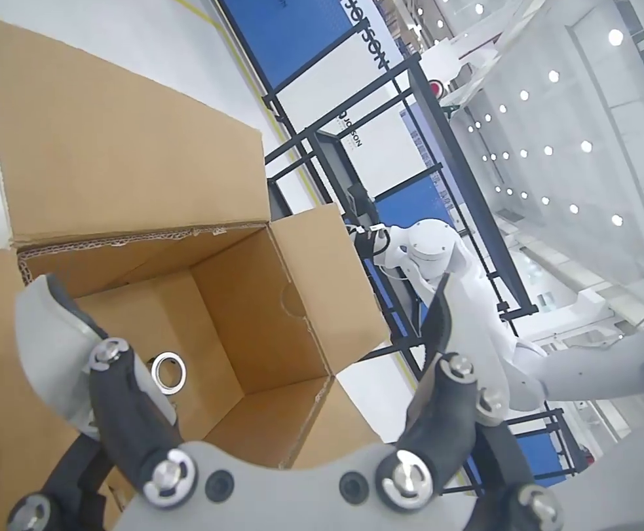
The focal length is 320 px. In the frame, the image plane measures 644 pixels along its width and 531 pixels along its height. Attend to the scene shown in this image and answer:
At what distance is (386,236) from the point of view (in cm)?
57.3

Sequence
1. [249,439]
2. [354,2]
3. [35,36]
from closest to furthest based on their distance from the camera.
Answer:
1. [35,36]
2. [249,439]
3. [354,2]

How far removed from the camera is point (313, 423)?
329mm

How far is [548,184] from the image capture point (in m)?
5.46

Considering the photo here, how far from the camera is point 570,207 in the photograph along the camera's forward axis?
5.29m

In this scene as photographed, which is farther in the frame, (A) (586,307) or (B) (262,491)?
(A) (586,307)

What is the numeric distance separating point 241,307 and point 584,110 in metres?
5.64

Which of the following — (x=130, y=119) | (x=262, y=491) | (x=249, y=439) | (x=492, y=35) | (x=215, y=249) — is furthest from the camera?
(x=492, y=35)

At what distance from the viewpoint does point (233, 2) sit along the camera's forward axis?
2.96 m

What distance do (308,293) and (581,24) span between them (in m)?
5.45

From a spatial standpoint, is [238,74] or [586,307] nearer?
[238,74]

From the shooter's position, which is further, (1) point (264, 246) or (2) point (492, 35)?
(2) point (492, 35)

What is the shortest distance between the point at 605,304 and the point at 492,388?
610.8 centimetres

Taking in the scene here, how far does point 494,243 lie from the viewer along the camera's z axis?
0.95 meters

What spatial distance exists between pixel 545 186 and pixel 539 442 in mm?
4404

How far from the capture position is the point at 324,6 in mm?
2796

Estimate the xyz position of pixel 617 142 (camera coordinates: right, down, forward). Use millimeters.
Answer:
(3726, -1548, 4031)

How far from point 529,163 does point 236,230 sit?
658.9 cm

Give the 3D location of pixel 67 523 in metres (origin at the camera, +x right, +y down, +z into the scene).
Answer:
(-0.056, 0.057, 0.059)

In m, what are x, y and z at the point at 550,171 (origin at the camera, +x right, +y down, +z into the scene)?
(3.706, -1.529, 5.285)

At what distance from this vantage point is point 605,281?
16.372 feet

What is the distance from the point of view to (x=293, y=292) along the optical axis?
1.392 ft

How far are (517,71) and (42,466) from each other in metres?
6.44
